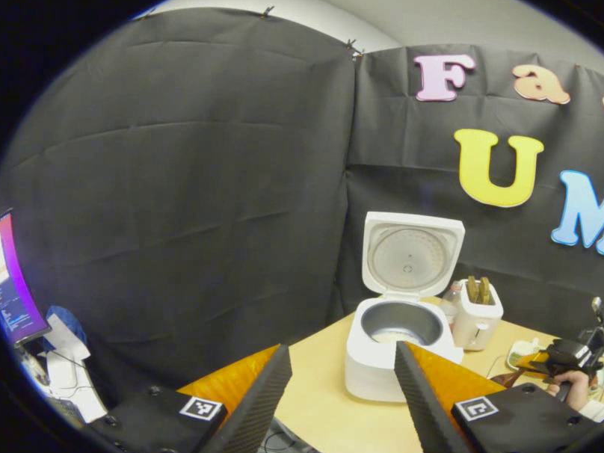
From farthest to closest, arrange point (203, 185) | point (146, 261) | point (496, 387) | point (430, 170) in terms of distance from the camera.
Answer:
point (430, 170) → point (203, 185) → point (146, 261) → point (496, 387)

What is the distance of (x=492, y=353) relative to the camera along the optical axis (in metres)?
0.463

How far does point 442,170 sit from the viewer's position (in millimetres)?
843

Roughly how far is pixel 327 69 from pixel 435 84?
1.823 feet

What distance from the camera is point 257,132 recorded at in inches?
34.02

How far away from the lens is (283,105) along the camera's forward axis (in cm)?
90.7

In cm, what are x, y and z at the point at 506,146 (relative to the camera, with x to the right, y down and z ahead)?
(74.7, -37.7, 61.0)

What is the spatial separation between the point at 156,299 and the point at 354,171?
1.111 metres

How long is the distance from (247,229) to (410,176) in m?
0.741

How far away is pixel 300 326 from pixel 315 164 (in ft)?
3.041

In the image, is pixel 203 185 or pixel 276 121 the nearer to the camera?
pixel 203 185

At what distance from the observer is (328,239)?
1.191 metres

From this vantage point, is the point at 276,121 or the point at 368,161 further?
the point at 368,161

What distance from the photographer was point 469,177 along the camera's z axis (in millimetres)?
750

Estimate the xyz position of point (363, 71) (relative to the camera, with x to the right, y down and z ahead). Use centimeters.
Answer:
(30.7, -106.3, 110.5)

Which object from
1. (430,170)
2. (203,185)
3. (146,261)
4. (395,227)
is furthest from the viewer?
(430,170)

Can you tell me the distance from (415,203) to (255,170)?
2.276 ft

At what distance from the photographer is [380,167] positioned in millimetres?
1079

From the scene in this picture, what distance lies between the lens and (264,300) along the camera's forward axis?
1.014 m

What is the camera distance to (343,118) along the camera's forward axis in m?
1.130

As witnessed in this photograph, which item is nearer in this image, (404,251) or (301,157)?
(404,251)

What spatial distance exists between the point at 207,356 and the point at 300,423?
0.653m

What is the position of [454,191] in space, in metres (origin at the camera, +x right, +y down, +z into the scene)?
(0.606, -0.176, 0.816)
